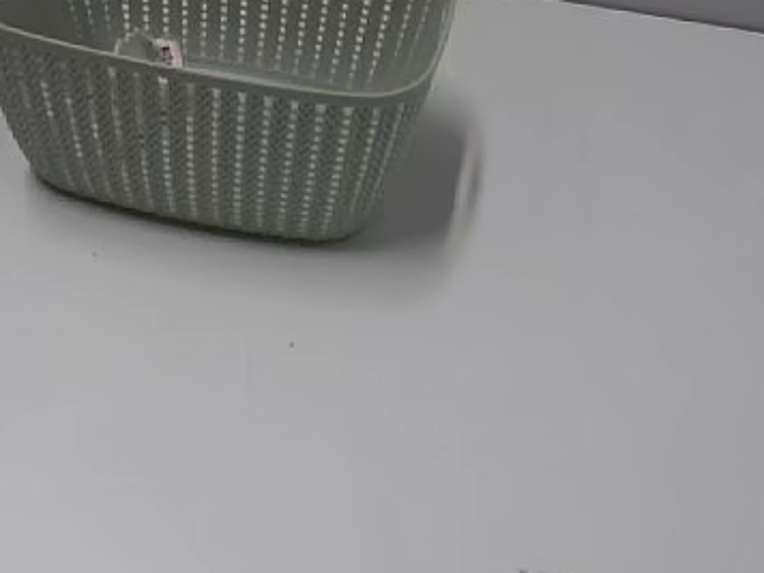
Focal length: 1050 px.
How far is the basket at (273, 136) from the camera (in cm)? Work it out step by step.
True size ≈ 18.7 cm
Edge pixels: (3, 105), (421, 105)
Size in the image = 421 − 3 = 418 px
Depth = focal length × true size ÷ size in the image = 1050 × 18.7 ÷ 418 = 47.0 cm
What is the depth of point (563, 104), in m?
0.590
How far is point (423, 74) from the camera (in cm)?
44.6
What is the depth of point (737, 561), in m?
0.412
